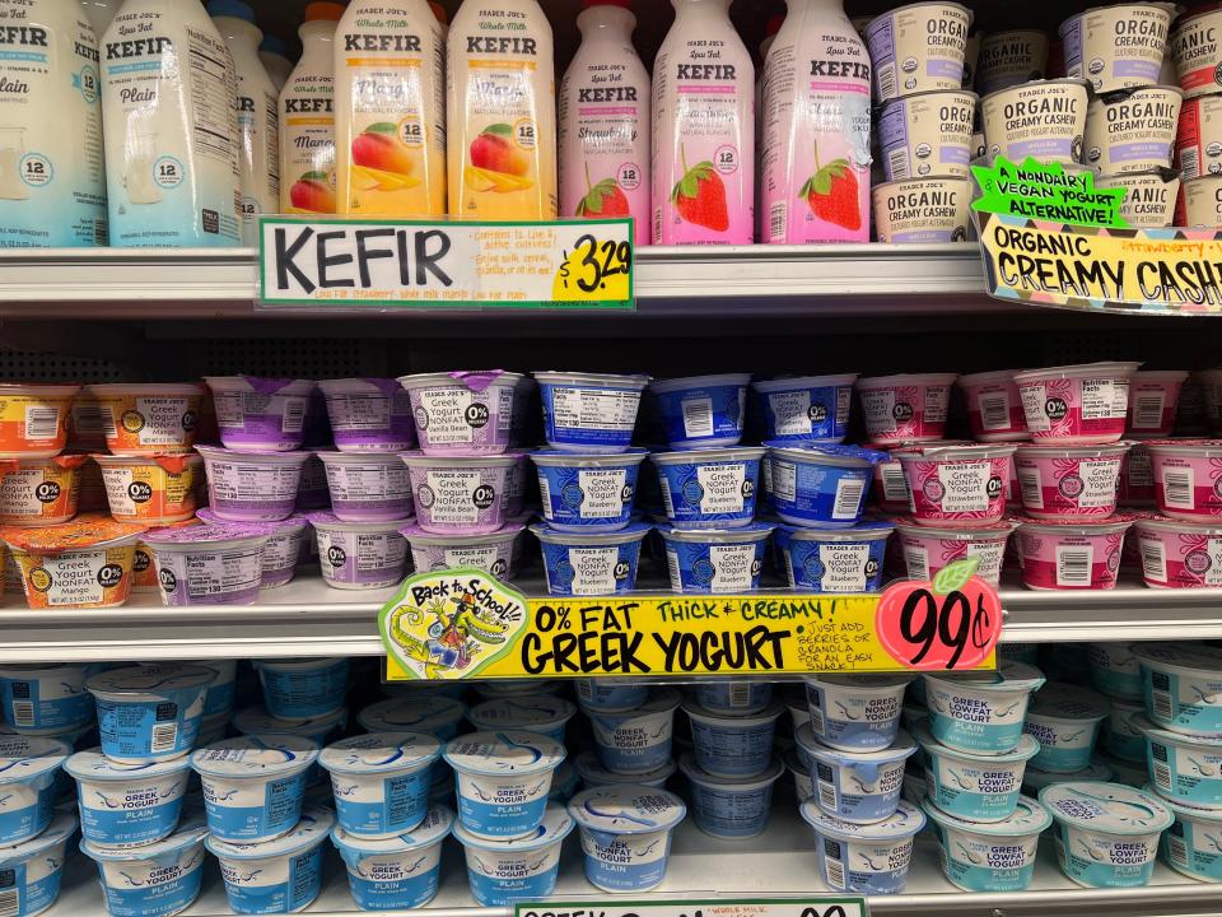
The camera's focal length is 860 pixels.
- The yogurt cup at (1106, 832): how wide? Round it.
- 10 cm.
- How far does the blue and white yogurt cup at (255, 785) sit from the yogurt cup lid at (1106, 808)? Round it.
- 65 cm.
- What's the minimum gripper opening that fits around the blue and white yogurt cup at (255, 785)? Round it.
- 10 cm.
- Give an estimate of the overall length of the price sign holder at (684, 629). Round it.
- 42 cm.
